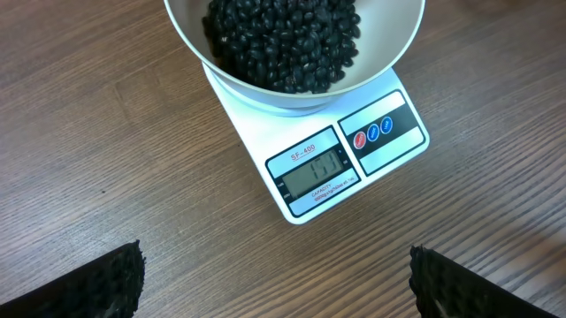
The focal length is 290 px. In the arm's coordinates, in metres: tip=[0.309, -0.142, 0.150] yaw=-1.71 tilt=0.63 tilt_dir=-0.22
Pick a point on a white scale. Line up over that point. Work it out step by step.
White scale: at (323, 153)
Going straight down, the gripper lands at: (272, 228)
Gap right in the picture ≈ 0.042 m
Gap up in the picture ≈ 0.065 m
Picture right, in the arm's axes = (cos(yaw), sin(yaw)) = (cos(-1.71), sin(-1.71)) = (-0.139, -0.990)
Picture up, in the arm's axes = (-sin(yaw), cos(yaw)) = (0.990, -0.139)
Move = gap right · picture right + gap up · picture up = 0.042 · (-0.139, -0.990) + 0.065 · (0.990, -0.139) = (0.059, -0.051) m
Goal = tip + move = (0.309, -0.142) + (0.059, -0.051) = (0.368, -0.193) m
Distance to move = √(0.059² + (-0.051)²) = 0.078 m
Lined up before the move (within 0.02 m)? 0.078 ≥ 0.02, so no
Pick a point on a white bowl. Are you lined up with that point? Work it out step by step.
White bowl: at (392, 17)
Going straight down, the gripper lands at: (272, 228)
Gap right in the picture ≈ 0.085 m
Gap up in the picture ≈ 0.156 m
Picture right, in the arm's axes = (cos(yaw), sin(yaw)) = (cos(-1.71), sin(-1.71)) = (-0.139, -0.990)
Picture up, in the arm's axes = (-sin(yaw), cos(yaw)) = (0.990, -0.139)
Move = gap right · picture right + gap up · picture up = 0.085 · (-0.139, -0.990) + 0.156 · (0.990, -0.139) = (0.143, -0.106) m
Goal = tip + move = (0.309, -0.142) + (0.143, -0.106) = (0.452, -0.248) m
Distance to move = √(0.143² + (-0.106)²) = 0.178 m
Lined up (within 0.02 m)? 0.178 ≥ 0.02, so no
